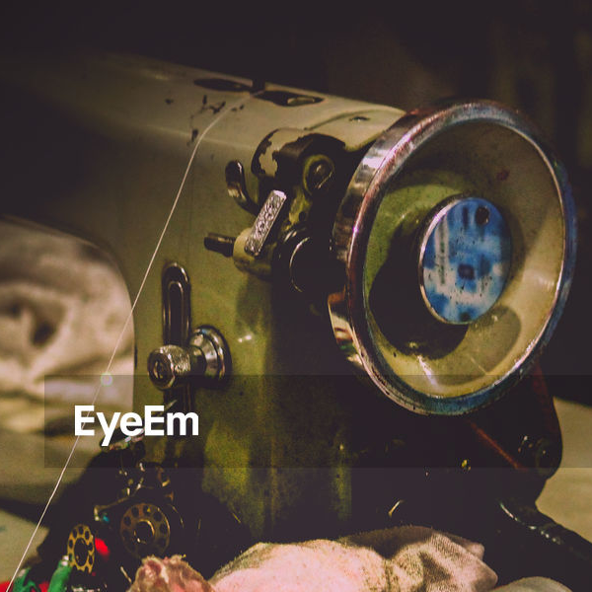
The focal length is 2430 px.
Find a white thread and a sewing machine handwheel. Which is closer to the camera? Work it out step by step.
White thread: pixel (66, 464), depth ~ 121.7 cm
Sewing machine handwheel: pixel (453, 256), depth ~ 110.0 cm
Comparison: 110.0 < 121.7
Closer to the camera: sewing machine handwheel
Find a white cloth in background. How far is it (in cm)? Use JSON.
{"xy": [17, 344], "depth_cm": 169.3}
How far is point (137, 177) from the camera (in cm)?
116.7
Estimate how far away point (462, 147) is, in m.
1.103
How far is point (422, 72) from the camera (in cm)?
131.9
